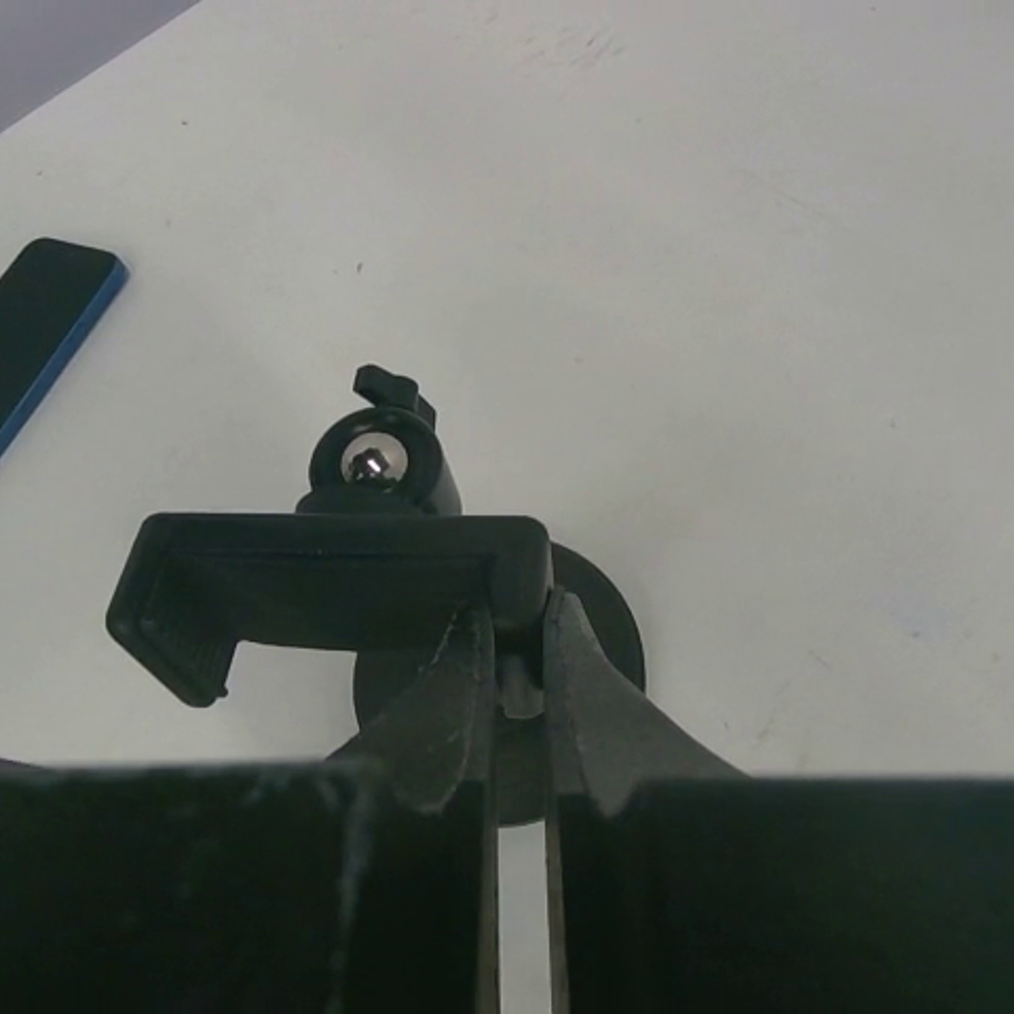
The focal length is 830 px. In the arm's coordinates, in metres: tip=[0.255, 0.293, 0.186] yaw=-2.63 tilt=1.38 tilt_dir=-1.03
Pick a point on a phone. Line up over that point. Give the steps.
Phone: pixel (13, 347)
Going straight down, the gripper lands at: (523, 615)
Gap right in the picture ≈ -0.301 m
Gap up in the picture ≈ 0.231 m
Picture right, in the arm's axes = (cos(yaw), sin(yaw)) = (cos(-2.63), sin(-2.63)) = (-0.872, -0.490)
Picture up, in the arm's axes = (-sin(yaw), cos(yaw)) = (0.490, -0.872)
Move = gap right · picture right + gap up · picture up = -0.301 · (-0.872, -0.490) + 0.231 · (0.490, -0.872) = (0.376, -0.054) m
Goal = tip + move = (0.255, 0.293) + (0.376, -0.054) = (0.631, 0.239) m
Length of the move = √(0.376² + (-0.054)²) = 0.380 m
Lined up before the move (within 0.02 m)? 0.380 ≥ 0.02, so no
